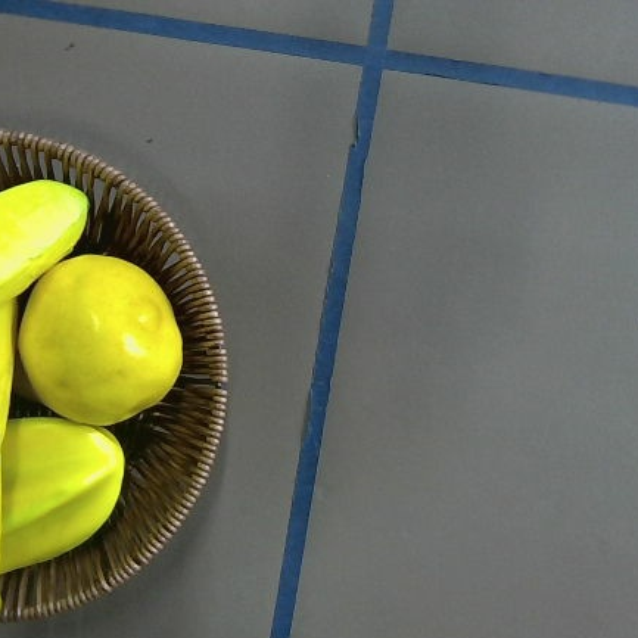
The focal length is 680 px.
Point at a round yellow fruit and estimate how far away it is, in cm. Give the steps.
Position in the image: (95, 336)
Endpoints: (66, 261), (128, 417)
Span in the image = sqrt((128 - 66)^2 + (417 - 261)^2) = 168 px
Actual span: about 7.4 cm
Depth = focal length * actual span / span in the image = 680 * 7.4 / 168 = 30.0 cm
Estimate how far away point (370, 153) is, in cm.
35.6
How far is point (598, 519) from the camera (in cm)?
35.9
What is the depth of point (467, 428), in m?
0.359
